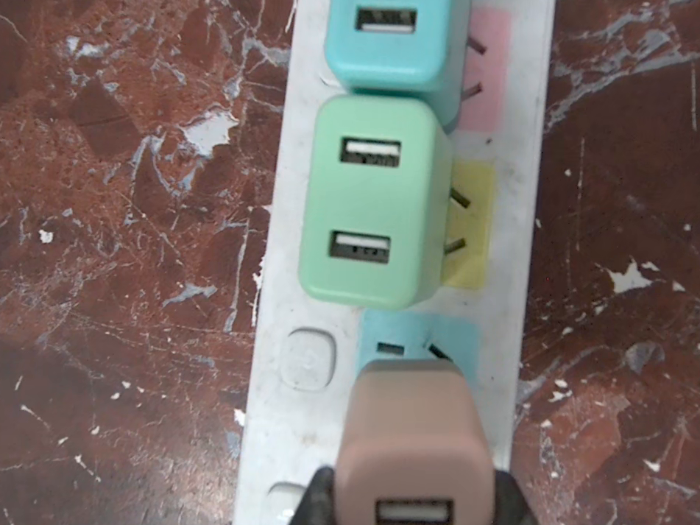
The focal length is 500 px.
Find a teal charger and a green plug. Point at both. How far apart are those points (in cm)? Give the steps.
Teal charger: pixel (398, 15), depth ≈ 10.4 cm
Green plug: pixel (378, 175), depth ≈ 10.0 cm
Difference in the image plane ≈ 3.2 cm
Depth difference = 10.4 - 10.0 = 0.4 cm
Total distance = √(difference in the image plane² + depth difference²) = √(3.2² + 0.4²) = 3.2 cm
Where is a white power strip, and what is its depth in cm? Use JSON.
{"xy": [305, 344], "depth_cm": 14.5}
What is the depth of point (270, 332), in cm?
14.9
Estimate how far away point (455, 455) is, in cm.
8.0
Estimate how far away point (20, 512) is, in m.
0.192
